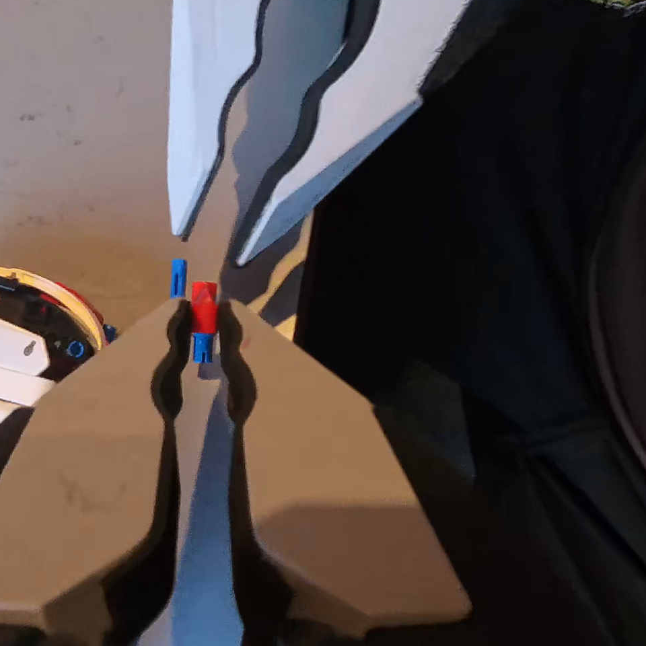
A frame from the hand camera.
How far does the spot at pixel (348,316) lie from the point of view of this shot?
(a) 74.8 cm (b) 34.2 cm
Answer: (b)
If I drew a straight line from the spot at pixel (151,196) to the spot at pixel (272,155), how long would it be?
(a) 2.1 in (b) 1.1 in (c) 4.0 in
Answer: (a)
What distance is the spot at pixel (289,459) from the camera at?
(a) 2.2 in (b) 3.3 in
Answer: (b)
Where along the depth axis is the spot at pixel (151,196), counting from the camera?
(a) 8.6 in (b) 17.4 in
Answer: (a)
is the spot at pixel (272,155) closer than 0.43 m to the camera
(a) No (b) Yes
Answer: (b)
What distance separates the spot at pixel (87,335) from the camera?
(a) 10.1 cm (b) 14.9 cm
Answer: (b)
